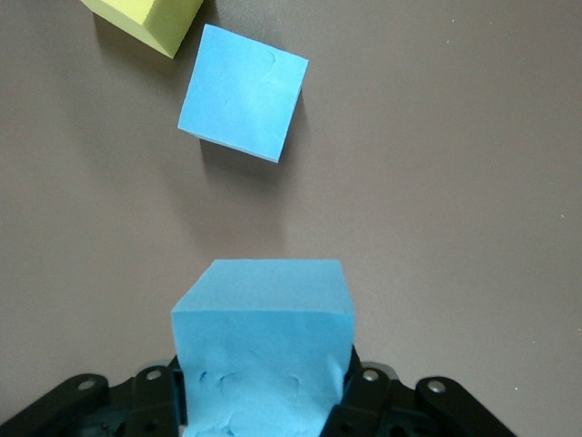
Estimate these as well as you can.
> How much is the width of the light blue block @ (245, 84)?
Roughly 5.9 centimetres.
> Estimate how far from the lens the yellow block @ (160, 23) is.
Roughly 20.6 centimetres.
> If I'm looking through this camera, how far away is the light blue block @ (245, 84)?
Roughly 19.9 centimetres.
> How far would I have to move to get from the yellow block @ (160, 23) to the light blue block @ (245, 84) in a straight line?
Roughly 6.6 centimetres.
